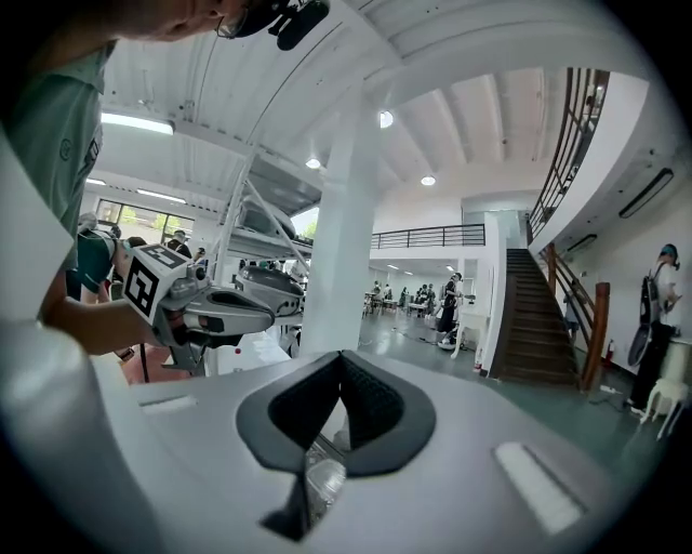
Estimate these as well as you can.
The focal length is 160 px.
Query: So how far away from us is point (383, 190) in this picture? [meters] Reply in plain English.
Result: The z-distance from the camera to point (383, 190) is 7.4 metres.
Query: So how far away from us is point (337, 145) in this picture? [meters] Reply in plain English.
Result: The z-distance from the camera to point (337, 145) is 0.9 metres.
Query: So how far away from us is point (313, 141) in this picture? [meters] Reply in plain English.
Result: The z-distance from the camera to point (313, 141) is 1.7 metres.
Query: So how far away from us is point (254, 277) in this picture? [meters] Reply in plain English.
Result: The z-distance from the camera to point (254, 277) is 0.8 metres.
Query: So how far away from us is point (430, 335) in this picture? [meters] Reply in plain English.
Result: The z-distance from the camera to point (430, 335) is 3.2 metres.
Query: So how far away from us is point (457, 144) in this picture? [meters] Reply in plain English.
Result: The z-distance from the camera to point (457, 144) is 3.9 metres.
